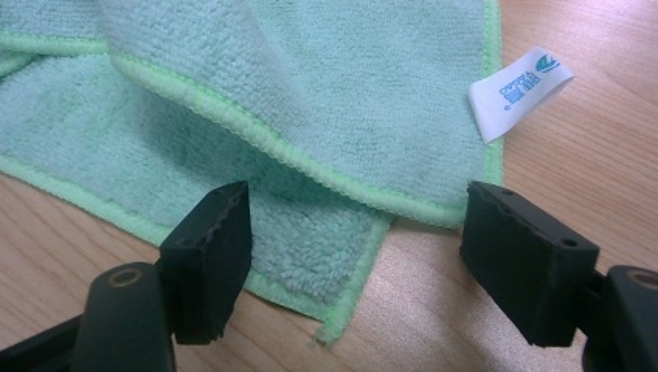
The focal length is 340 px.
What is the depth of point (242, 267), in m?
0.083
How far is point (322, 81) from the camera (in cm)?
11.7
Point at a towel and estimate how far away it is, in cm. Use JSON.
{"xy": [183, 96], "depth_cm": 7.7}
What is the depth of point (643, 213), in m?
0.110
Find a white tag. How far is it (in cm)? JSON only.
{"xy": [506, 96], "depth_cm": 10.4}
